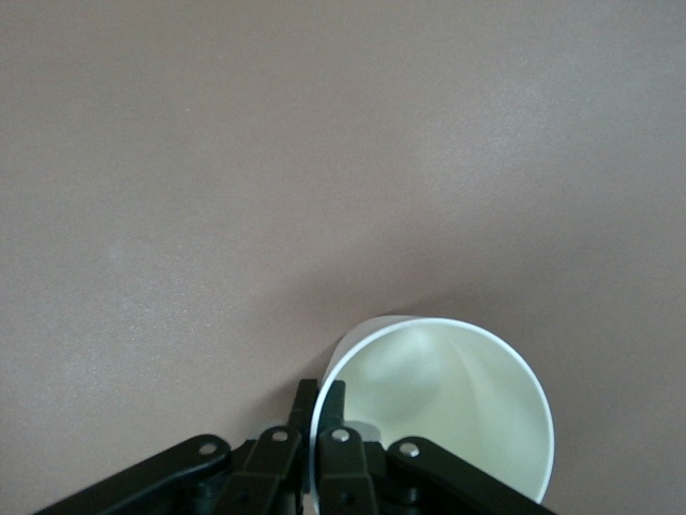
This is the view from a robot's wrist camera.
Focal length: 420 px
How much distance separates the camera from the point at x=615, y=370? A rough figure will do. Write numbers in words.
twenty-two centimetres
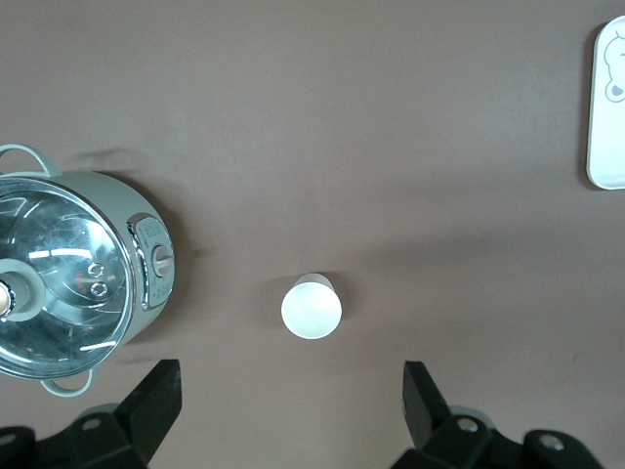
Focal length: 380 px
How much distance separates the camera from the point at x=61, y=95? A rough figure will do. Write numbers in words.
fifty-three centimetres
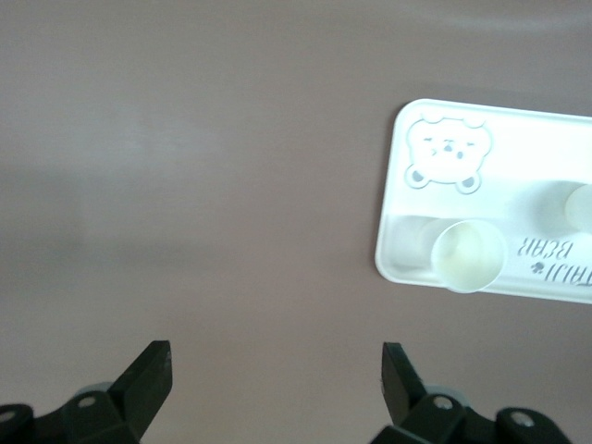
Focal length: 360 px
How much distance separates the camera from the point at x=92, y=274? A rough figure will do. Write numbers in words.
forty-seven centimetres
